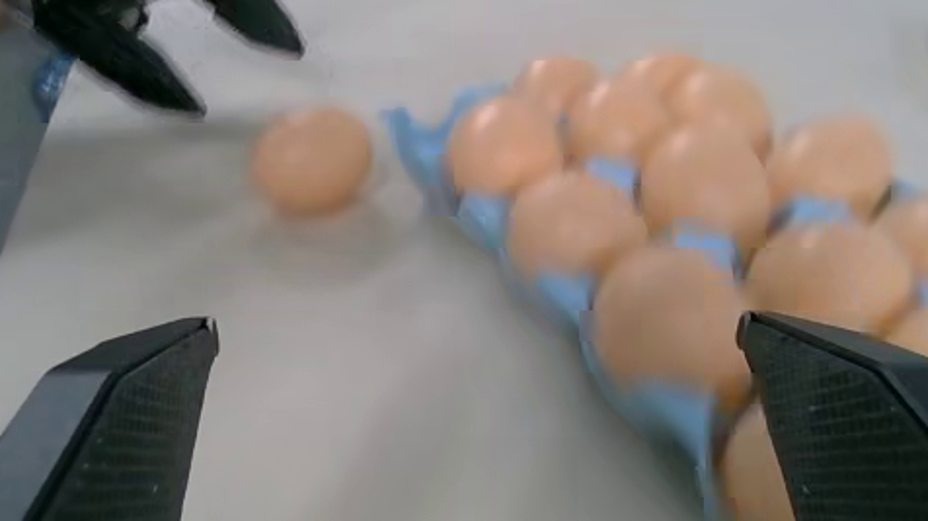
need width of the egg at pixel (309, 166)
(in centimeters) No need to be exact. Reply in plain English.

Width-wise, the egg at pixel (309, 166) comes in at 4 cm.

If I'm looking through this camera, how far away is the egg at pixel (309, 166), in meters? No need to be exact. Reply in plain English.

The distance from the camera to the egg at pixel (309, 166) is 0.28 m.

